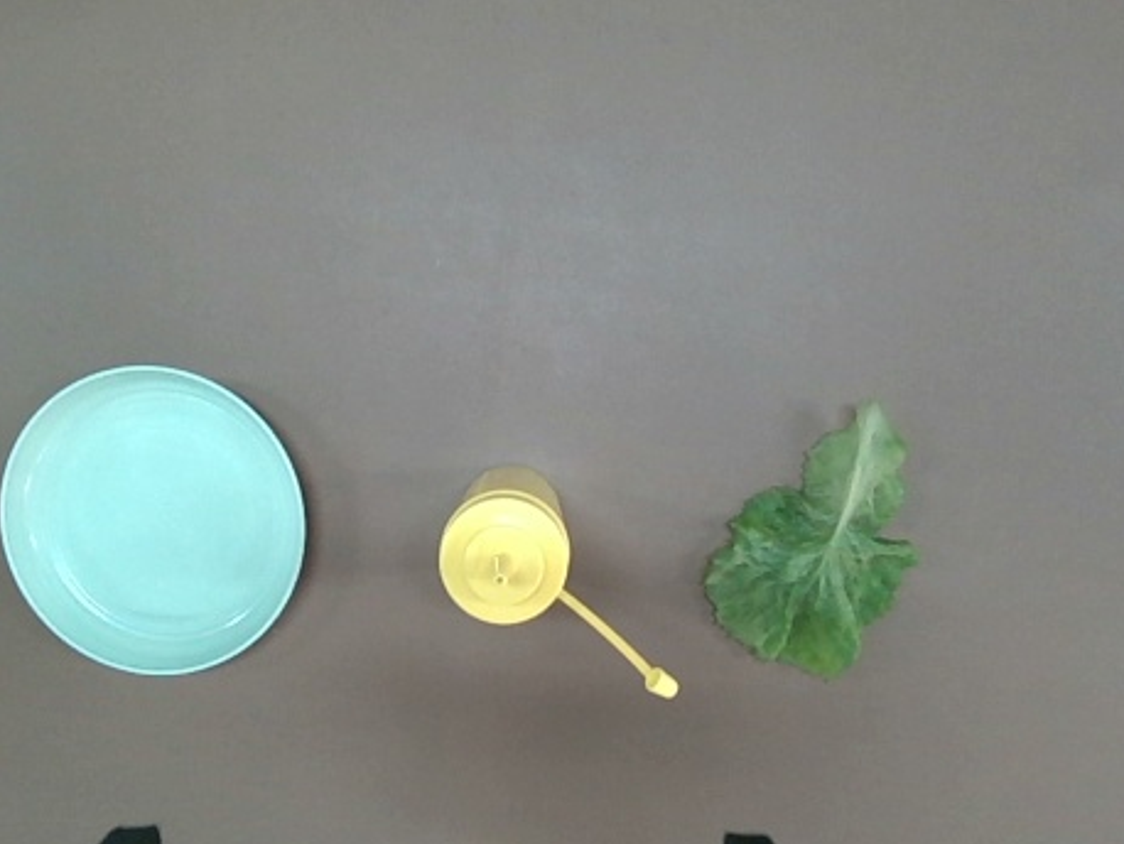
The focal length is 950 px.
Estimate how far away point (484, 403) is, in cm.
60.5
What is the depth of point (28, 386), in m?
0.619
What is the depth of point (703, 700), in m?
0.624
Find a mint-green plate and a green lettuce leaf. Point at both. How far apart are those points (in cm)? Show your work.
Mint-green plate: at (150, 494), depth ≈ 61.6 cm
Green lettuce leaf: at (806, 575), depth ≈ 59.1 cm
Difference across the image ≈ 42.1 cm
Depth difference = 61.6 - 59.1 = 2.5 cm
Distance = sqrt(difference across the image^2 + depth difference^2) = sqrt(42.1^2 + 2.5^2) = 42.2 cm
